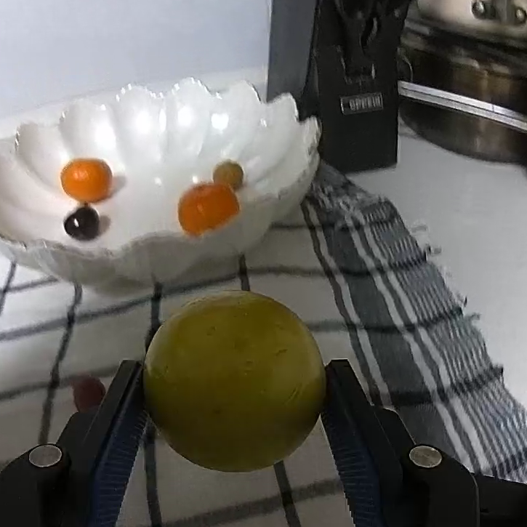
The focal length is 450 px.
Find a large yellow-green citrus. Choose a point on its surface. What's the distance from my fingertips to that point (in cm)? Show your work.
Where the fingertips would meet: at (238, 373), depth ≈ 12.9 cm
Large yellow-green citrus: at (233, 387), depth ≈ 9.6 cm
Forward = object depth − fingertip depth = 9.6 − 12.9 = -3.3 cm
Right of the fingertips ≈ -0.1 cm
Down from the fingertips ≈ -0.6 cm
Straight-line distance = √(forward² + right² + down²) = √((-3.3)² + (-0.1)² + (-0.6)²) = 3.4 cm
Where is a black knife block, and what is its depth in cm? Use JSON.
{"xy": [334, 59], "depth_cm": 34.8}
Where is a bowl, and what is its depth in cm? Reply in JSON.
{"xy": [161, 144], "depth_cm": 44.3}
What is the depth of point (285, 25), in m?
0.38
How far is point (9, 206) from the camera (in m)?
0.34
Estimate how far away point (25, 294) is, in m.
0.31
